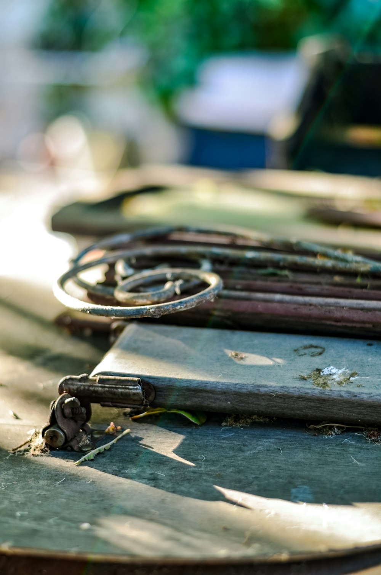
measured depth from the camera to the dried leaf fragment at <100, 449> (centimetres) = 49
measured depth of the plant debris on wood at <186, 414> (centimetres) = 51
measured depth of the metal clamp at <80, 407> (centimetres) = 49
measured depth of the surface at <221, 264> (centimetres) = 65
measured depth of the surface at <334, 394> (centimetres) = 48
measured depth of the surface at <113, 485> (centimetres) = 46
